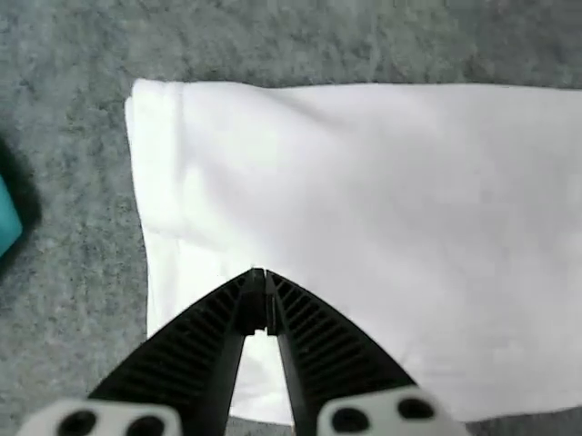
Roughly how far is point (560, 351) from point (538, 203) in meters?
0.06

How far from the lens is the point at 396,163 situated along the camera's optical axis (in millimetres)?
172

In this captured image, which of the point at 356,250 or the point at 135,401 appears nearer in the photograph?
the point at 135,401

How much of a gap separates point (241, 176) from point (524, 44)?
0.417 ft

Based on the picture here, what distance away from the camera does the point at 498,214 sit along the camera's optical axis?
6.78 inches

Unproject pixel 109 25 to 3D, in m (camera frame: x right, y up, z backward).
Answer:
(-0.072, 0.079, -0.174)

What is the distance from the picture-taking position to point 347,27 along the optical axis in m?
0.17

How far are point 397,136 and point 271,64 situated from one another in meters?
0.06

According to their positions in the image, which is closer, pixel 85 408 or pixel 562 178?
pixel 85 408

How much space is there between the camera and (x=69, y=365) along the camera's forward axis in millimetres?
187

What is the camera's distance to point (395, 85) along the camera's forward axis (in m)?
0.17

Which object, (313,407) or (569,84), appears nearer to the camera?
(313,407)

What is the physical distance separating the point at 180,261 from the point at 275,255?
42mm

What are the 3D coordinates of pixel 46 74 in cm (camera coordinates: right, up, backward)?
(-9.9, 6.0, -17.6)

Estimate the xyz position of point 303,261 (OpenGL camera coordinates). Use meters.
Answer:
(0.010, -0.020, -0.178)

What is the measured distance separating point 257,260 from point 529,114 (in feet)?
0.42

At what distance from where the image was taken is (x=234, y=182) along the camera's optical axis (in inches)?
6.94

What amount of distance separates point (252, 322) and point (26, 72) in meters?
0.15

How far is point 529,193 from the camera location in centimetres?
17.1

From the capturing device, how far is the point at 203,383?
84 mm

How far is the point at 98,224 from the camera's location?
0.18 m
